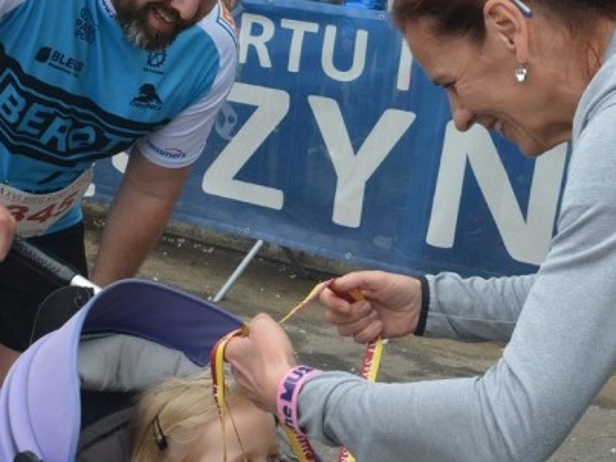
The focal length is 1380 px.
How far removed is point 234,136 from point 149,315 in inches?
161

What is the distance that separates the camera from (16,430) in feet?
7.56

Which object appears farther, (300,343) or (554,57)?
(300,343)

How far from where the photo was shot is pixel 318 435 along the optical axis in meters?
1.83

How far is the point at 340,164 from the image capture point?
6418 millimetres

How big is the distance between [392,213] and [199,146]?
3.14 meters

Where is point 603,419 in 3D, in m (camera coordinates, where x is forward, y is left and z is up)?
(5.30, -1.15, -0.73)

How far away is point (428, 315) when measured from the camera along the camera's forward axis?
2.30 m

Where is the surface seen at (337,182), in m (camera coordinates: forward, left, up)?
(6.43, -0.14, 0.22)

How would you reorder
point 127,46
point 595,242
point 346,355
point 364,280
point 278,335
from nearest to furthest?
point 595,242
point 278,335
point 364,280
point 127,46
point 346,355

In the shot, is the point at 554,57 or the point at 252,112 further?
the point at 252,112

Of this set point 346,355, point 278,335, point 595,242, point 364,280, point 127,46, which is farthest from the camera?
point 346,355

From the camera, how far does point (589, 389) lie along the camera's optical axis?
1.64 meters

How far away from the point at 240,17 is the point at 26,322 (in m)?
3.80

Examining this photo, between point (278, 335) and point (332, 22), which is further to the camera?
point (332, 22)

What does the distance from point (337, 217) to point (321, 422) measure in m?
4.67

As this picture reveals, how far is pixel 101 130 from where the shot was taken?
118 inches

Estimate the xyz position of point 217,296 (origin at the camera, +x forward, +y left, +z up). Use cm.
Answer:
(651, 43, -31)

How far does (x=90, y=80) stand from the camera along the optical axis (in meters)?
2.91

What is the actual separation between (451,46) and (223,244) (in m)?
5.66

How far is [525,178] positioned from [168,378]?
348 centimetres

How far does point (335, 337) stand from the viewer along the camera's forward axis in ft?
20.2

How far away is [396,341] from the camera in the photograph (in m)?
6.12
